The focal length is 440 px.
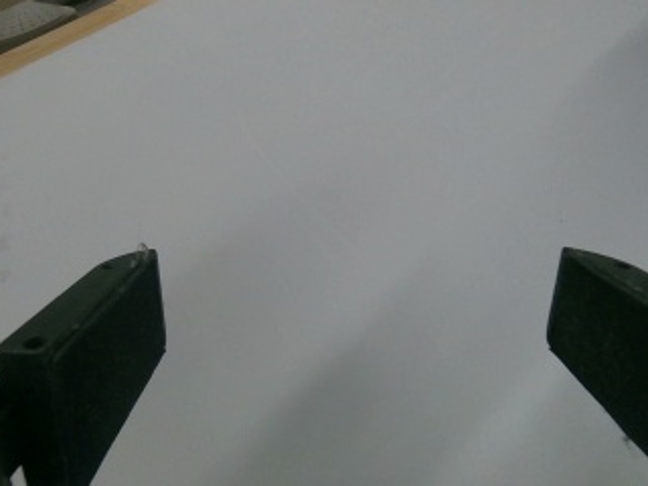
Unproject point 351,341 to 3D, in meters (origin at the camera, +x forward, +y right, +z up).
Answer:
(0.163, 0.010, -0.036)

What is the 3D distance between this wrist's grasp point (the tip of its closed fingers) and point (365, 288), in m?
0.063

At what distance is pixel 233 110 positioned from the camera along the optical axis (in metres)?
0.252

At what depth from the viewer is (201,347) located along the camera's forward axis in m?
0.168

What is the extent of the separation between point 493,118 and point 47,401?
0.729 feet

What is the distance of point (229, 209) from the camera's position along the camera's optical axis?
0.208 metres

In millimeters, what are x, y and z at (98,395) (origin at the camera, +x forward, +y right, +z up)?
(71, -37, -25)

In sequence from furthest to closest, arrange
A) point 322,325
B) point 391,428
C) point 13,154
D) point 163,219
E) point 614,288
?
1. point 13,154
2. point 163,219
3. point 322,325
4. point 391,428
5. point 614,288

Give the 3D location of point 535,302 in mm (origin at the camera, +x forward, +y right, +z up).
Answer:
(164, 78, -22)

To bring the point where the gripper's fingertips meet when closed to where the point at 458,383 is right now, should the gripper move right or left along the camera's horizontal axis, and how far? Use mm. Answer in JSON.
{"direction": "right", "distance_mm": 40}

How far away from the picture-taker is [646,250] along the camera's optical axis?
0.172 meters

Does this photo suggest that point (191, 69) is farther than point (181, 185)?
Yes

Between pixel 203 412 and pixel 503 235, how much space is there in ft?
0.443

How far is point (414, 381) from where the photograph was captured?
5.99 inches

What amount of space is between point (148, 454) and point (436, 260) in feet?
0.419

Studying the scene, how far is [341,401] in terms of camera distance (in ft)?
0.494

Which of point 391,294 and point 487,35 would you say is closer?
point 391,294

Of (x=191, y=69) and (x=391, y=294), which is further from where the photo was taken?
(x=191, y=69)

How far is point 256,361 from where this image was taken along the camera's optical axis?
0.163m

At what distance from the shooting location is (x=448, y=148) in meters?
0.215

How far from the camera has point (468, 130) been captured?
221mm

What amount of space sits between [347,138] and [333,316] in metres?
0.100

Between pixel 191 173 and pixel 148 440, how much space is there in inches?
5.11

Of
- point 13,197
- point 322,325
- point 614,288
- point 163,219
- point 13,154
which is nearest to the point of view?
point 614,288

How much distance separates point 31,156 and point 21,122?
40 mm

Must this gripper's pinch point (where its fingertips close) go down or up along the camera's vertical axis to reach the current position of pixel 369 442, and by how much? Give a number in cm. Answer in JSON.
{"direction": "down", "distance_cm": 5.7}

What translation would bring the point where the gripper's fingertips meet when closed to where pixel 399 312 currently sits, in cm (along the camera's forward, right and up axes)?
(5.4, 2.3, -1.9)
